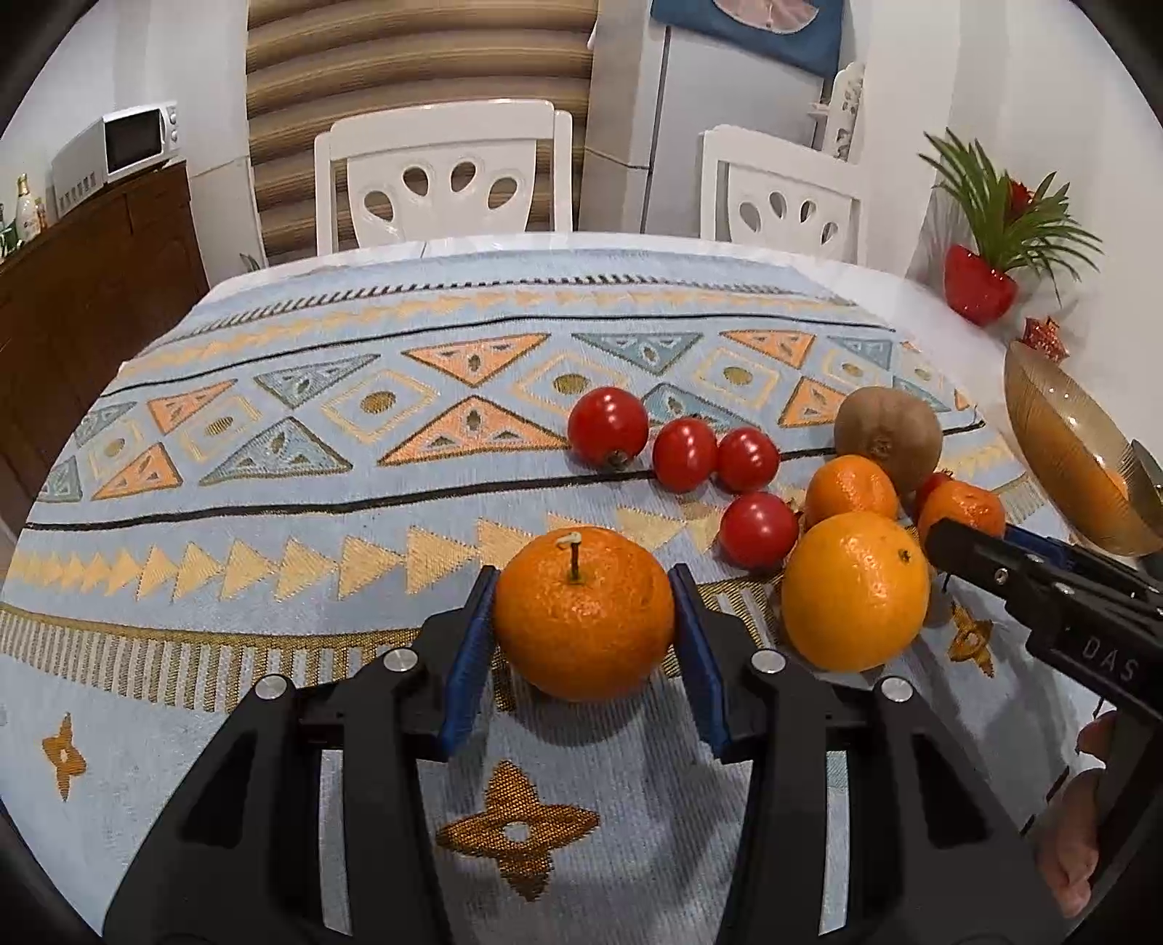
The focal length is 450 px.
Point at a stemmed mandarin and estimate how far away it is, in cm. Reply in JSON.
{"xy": [581, 618], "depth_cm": 9.3}
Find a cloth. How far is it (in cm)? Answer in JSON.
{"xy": [290, 509], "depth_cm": 15.9}
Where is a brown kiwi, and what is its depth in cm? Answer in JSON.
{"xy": [886, 435], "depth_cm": 17.4}
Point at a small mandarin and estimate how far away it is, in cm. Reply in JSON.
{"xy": [850, 491], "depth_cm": 15.5}
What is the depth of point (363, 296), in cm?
28.8
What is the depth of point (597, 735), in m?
0.115
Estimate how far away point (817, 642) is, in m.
0.116
